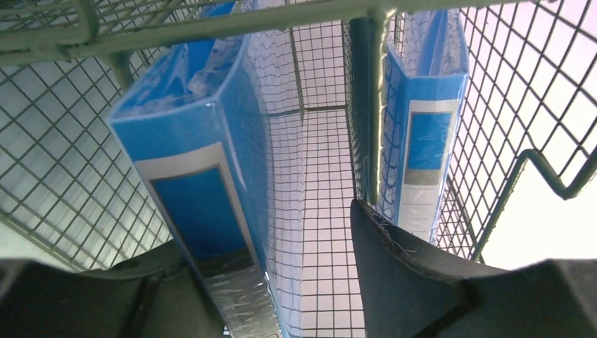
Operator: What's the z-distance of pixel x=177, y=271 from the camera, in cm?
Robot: About 6.9 cm from the camera.
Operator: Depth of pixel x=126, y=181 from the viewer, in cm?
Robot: About 19.4 cm.
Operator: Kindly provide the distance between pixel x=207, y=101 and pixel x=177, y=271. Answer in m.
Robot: About 0.039 m apart.
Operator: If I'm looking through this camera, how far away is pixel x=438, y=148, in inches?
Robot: I'd estimate 4.5 in.
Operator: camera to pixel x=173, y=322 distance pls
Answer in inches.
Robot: It's 2.6 in away.
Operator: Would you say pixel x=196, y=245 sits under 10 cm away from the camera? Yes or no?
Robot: yes
